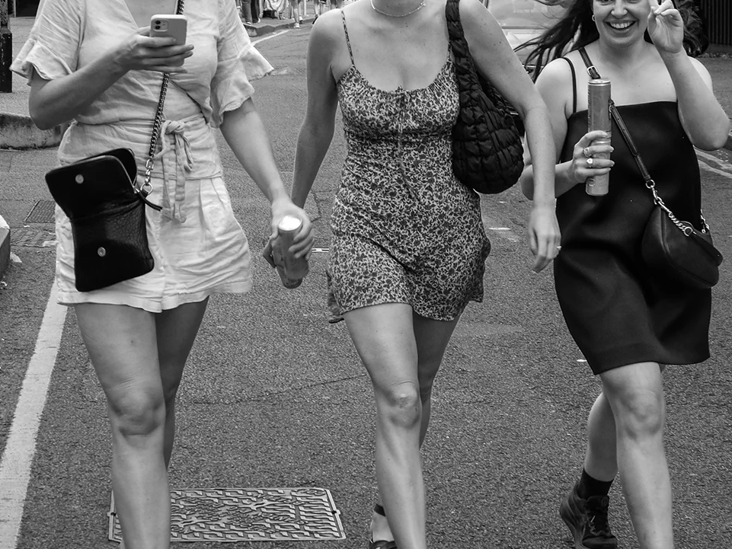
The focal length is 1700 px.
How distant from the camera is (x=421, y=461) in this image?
18.6ft

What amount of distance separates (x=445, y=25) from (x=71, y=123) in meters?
1.06

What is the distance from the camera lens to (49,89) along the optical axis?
414cm

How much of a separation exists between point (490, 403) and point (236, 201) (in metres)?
5.88

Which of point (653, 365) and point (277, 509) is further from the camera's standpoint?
point (277, 509)

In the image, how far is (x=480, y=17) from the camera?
4.62 meters

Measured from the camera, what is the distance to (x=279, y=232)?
4.25 metres

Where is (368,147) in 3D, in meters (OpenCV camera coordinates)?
(0.01, -0.35, 4.65)

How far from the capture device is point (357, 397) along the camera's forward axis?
6.92 metres

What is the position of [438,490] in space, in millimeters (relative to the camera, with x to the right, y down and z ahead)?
(239, 717, 5704)

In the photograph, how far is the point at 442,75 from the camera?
462 centimetres

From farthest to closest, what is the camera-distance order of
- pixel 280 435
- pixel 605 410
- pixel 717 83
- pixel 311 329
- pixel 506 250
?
pixel 717 83
pixel 506 250
pixel 311 329
pixel 280 435
pixel 605 410

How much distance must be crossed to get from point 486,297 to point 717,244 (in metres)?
2.59

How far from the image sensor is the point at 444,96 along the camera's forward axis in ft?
15.1

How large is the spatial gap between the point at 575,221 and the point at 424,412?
680mm

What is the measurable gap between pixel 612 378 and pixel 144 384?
4.18 feet

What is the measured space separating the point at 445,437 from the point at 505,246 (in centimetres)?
456

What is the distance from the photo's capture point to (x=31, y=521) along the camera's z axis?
5.30m

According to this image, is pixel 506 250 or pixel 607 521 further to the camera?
pixel 506 250

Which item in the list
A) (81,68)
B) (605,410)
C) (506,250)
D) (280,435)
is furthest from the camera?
(506,250)

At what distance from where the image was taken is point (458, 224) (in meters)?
4.64

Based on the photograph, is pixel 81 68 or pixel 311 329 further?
pixel 311 329

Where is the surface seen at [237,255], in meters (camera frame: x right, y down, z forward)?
(-0.33, -0.05, 4.37)
